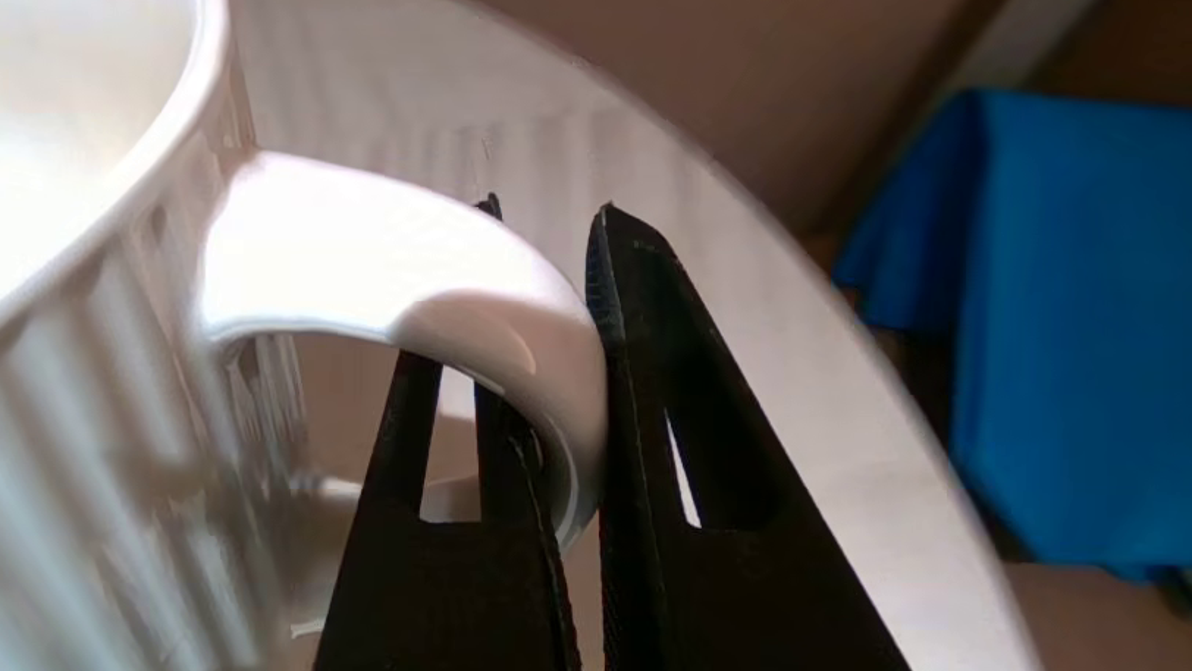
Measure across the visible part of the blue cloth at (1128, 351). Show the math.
Actual span ≈ 25.2 cm
Opposite edges: (1121, 575), (1136, 106)
Span in the image = sqrt((1136 - 1121)^2 + (575 - 106)^2) = 469 px
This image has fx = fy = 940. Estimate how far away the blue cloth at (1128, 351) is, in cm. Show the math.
Depth = focal length * actual span / span in the image = 940 * 25.2 / 469 = 50.5 cm
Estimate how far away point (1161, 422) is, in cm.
48.1
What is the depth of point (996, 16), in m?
0.514
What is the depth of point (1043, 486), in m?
0.476
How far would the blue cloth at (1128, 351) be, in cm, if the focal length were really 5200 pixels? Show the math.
Depth = focal length * actual span / span in the image = 5200 * 25.2 / 469 = 279.4 cm
